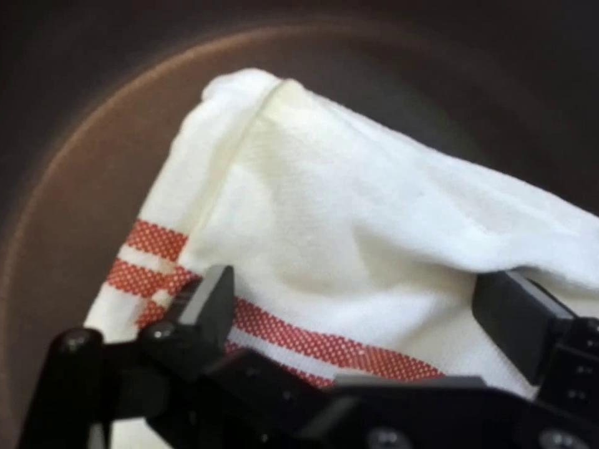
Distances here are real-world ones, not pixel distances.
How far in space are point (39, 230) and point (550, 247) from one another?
175mm

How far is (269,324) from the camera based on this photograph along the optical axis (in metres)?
0.15

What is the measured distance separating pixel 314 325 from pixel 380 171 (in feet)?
0.18

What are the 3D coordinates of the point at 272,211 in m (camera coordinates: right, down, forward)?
(-0.009, -0.004, 0.151)

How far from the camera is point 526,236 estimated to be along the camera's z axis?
15.1 cm

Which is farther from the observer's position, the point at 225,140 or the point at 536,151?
the point at 536,151

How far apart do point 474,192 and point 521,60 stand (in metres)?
0.06

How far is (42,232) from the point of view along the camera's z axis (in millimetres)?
163

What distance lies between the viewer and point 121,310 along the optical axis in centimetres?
15.3

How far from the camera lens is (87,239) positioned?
0.540 ft

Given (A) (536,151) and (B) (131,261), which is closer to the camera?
(B) (131,261)

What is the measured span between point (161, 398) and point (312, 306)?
6.6 cm

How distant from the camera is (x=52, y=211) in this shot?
0.16 m

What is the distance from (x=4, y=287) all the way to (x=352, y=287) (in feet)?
0.42

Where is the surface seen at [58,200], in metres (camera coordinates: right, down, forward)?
(-0.089, -0.009, 0.163)

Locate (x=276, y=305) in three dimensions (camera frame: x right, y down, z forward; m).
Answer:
(-0.008, 0.028, 0.155)

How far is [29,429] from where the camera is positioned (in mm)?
78

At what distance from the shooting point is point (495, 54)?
0.573ft

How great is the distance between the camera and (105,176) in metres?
0.16

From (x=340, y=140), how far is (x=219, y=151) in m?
0.04

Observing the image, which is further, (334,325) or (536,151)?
(536,151)
